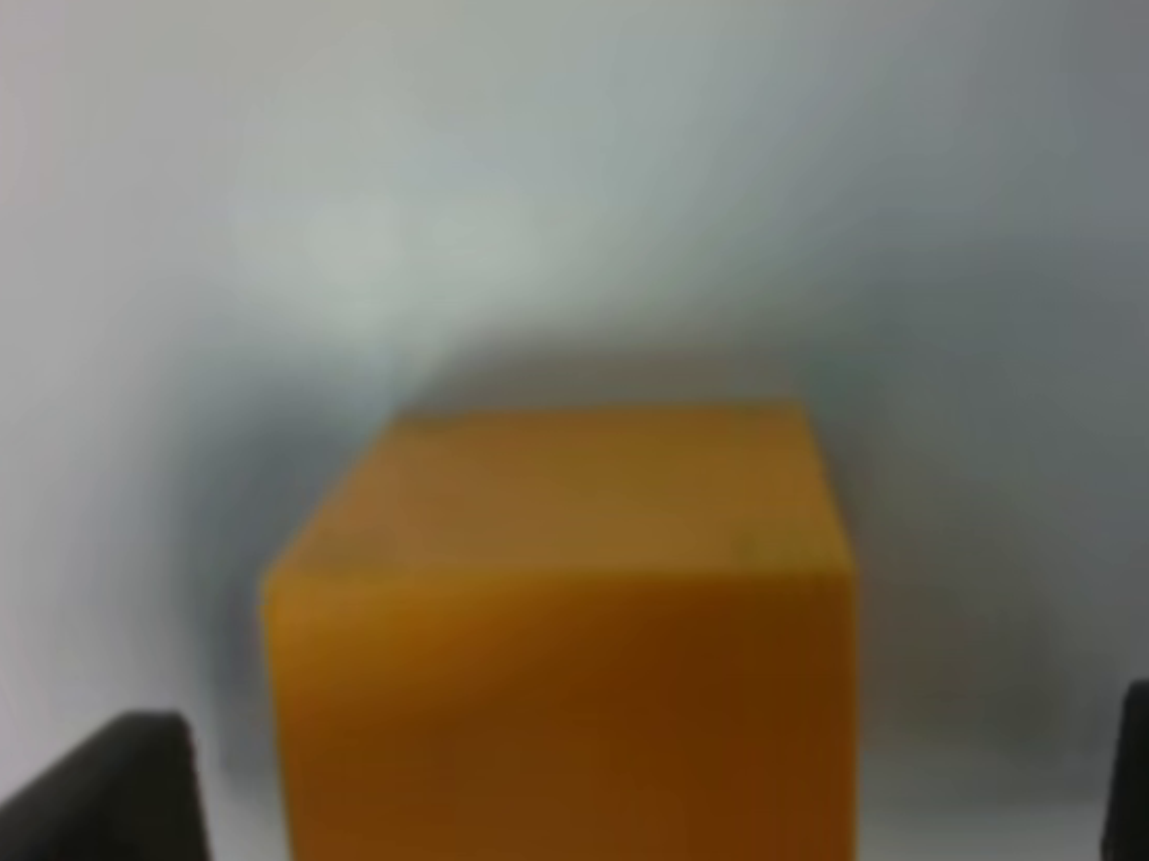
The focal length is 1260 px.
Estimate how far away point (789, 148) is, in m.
0.115
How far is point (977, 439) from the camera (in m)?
0.123
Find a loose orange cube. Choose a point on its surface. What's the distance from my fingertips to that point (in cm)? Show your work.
Where the fingertips would meet: at (628, 755), depth: about 12.0 cm
Loose orange cube: at (556, 670), depth: about 8.5 cm
Forward = object depth - fingertip depth = 8.5 - 12.0 = -3.5 cm
Right of the fingertips: about -0.5 cm
Down from the fingertips: about -1.4 cm
Total distance = sqrt(forward^2 + right^2 + down^2) = sqrt((-3.5)^2 + (-0.5)^2 + (-1.4)^2) = 3.8 cm
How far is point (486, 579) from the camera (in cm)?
8.4
